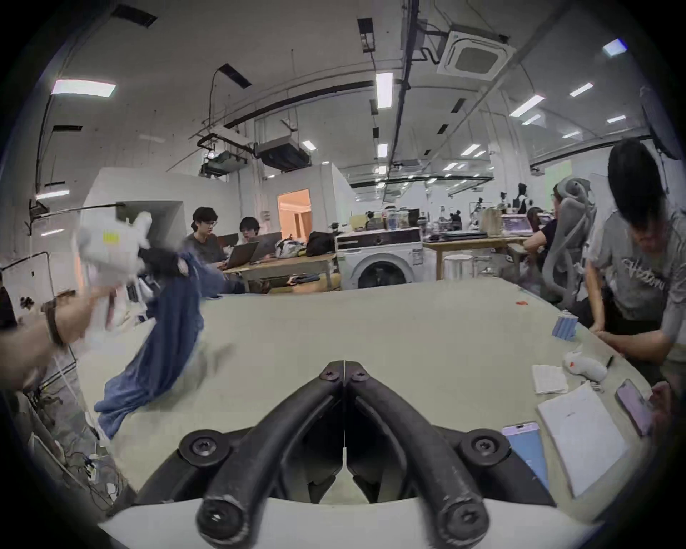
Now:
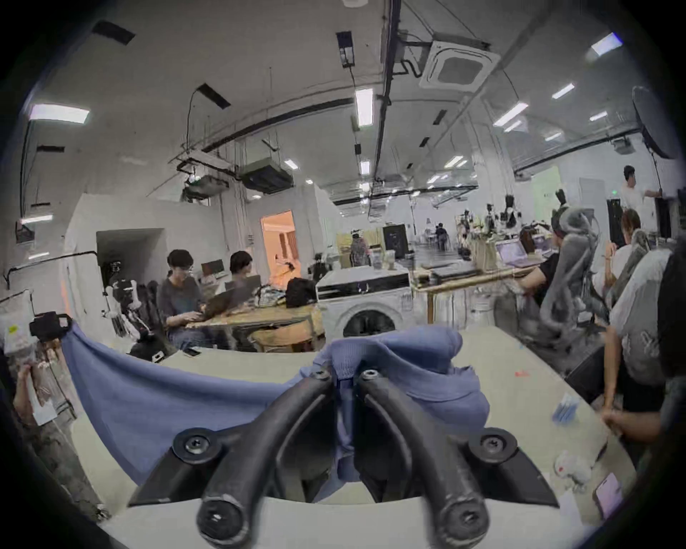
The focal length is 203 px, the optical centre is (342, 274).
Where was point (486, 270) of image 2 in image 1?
[492, 234]
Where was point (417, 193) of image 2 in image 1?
[433, 180]
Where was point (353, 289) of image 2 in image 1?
[369, 240]
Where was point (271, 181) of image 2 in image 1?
[289, 159]
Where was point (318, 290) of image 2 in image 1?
[337, 240]
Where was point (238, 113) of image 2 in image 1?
[259, 92]
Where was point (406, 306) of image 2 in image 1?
[416, 260]
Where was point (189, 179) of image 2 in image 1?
[208, 155]
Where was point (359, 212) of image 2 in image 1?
[374, 197]
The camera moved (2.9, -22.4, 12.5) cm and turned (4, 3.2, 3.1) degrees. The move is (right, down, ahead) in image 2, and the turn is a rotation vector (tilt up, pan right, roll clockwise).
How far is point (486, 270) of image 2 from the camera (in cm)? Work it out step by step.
In image 1: (492, 234)
Lens distortion: too large to triangulate
Depth by eye ≈ 112.5 cm
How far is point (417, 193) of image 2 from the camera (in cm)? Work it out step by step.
In image 1: (433, 180)
Lens distortion: too large to triangulate
Depth by eye ≈ 719.3 cm
